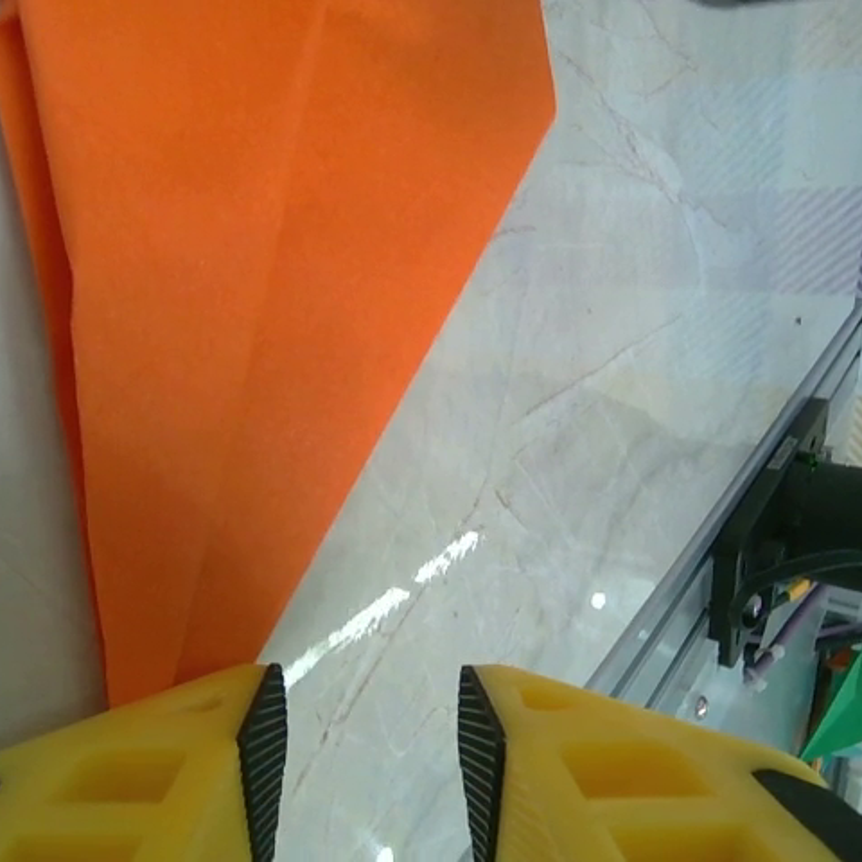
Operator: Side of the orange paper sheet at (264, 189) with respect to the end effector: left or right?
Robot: left
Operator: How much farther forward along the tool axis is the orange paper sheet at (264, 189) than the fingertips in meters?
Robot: 0.020 m ahead.
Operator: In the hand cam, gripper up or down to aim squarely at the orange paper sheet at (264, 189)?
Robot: Move the hand up.
